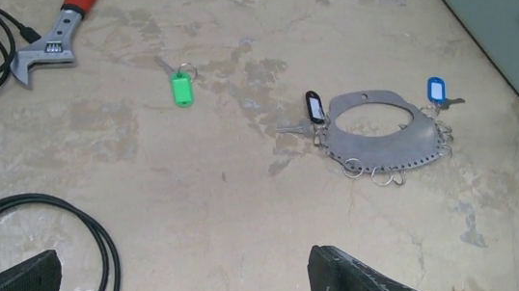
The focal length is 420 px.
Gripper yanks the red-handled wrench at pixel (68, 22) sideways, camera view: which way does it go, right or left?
Right.
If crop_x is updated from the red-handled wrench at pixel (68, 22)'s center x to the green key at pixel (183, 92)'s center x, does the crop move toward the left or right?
Right.
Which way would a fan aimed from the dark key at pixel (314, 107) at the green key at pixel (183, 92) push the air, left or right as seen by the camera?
Left.
